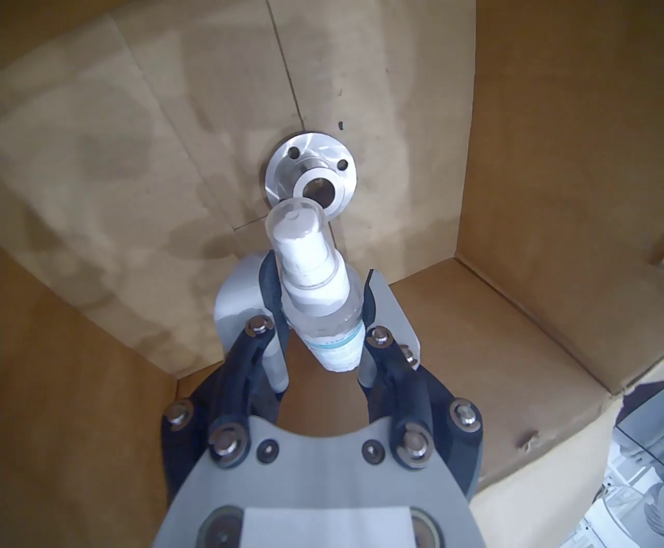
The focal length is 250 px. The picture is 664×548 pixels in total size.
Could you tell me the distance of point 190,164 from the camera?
13.3 cm

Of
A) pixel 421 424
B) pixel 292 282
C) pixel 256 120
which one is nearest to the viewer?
pixel 421 424

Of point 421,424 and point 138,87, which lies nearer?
point 421,424

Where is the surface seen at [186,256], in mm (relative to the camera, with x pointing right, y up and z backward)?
(-91, 14, -164)

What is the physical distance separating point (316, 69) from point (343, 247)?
0.11m

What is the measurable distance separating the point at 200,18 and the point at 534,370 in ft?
0.90

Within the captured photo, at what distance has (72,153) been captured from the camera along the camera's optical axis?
0.11 metres

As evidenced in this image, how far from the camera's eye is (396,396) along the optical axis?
74 mm

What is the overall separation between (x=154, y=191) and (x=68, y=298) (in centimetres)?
10.0

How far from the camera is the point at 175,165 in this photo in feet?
0.43

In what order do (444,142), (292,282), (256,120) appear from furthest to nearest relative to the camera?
(444,142) > (256,120) > (292,282)

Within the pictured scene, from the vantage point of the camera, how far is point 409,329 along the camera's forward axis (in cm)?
10.1

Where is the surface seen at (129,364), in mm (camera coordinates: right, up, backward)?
(-155, -70, -191)

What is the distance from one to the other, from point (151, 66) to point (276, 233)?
0.10 m

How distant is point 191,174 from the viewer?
136mm

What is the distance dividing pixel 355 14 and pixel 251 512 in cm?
19.2

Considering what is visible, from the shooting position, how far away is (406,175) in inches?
6.96

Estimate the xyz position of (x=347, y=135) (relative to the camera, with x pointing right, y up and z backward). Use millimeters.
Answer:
(15, 86, -149)

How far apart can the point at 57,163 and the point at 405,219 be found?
0.22 m

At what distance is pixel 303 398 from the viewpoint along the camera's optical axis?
0.644 ft

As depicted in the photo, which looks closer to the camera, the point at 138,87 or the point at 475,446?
the point at 475,446

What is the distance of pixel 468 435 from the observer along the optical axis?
0.221 feet
